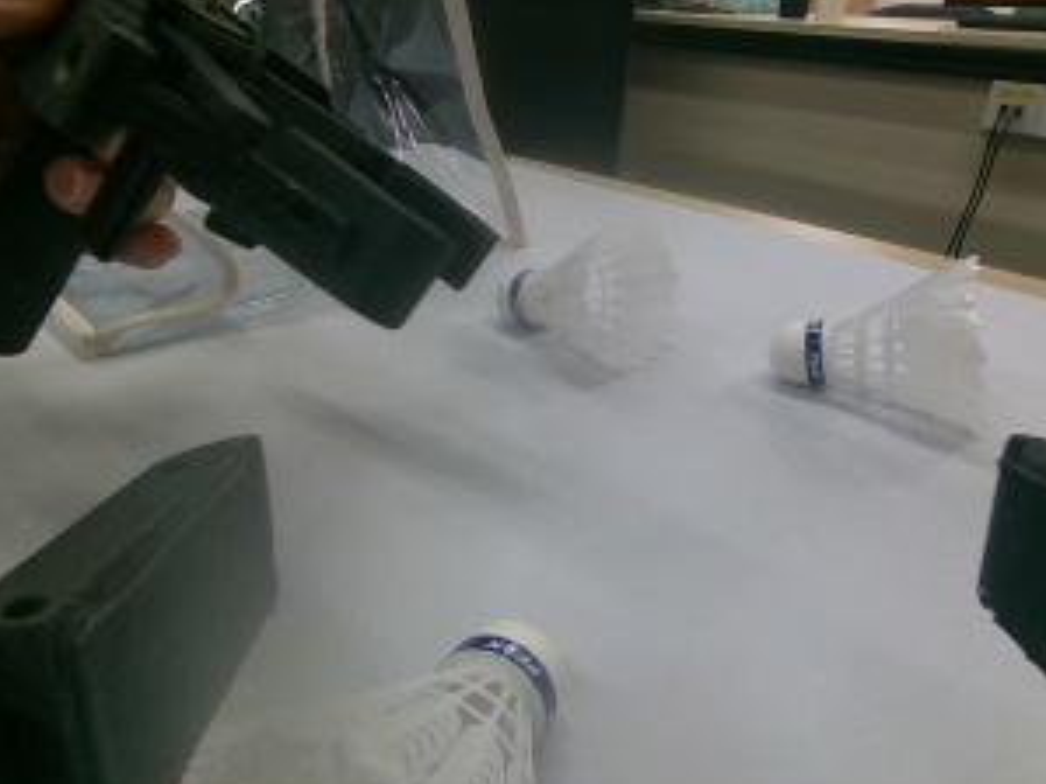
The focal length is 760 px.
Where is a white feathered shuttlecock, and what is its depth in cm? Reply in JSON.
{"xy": [897, 355], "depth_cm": 27.5}
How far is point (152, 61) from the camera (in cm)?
14.0
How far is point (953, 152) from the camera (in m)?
1.38
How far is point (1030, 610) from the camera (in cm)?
7.5
